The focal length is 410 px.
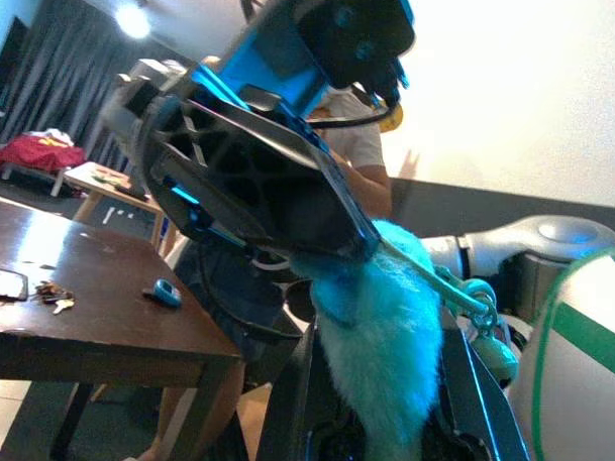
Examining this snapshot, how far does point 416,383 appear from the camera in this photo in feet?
0.219

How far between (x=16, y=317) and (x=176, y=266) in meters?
0.603

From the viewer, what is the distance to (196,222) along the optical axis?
0.126 metres

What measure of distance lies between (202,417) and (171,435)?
0.215 feet

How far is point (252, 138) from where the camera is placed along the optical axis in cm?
8.5

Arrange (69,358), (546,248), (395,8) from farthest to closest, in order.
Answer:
(69,358) → (546,248) → (395,8)

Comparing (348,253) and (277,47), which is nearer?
(348,253)

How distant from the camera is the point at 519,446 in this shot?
6.3 centimetres

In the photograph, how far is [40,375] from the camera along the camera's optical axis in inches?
19.80

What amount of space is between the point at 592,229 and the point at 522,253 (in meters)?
0.046

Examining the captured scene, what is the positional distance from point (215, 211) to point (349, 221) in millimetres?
31

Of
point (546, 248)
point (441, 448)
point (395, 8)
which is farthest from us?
point (546, 248)

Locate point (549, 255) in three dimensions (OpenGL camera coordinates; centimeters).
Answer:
(16.7, -1.7, -28.1)

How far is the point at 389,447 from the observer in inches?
2.50

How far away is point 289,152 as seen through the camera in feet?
0.263

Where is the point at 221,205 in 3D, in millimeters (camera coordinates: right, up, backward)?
(-18, 5, -87)

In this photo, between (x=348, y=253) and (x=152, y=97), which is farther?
(x=152, y=97)

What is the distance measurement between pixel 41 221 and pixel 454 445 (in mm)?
1009

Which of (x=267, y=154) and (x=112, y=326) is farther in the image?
(x=112, y=326)

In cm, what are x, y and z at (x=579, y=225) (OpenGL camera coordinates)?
(19.0, 0.4, -28.5)

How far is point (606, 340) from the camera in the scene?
0.187 m

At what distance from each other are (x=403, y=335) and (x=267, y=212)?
0.034 m

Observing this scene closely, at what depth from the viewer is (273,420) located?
69mm
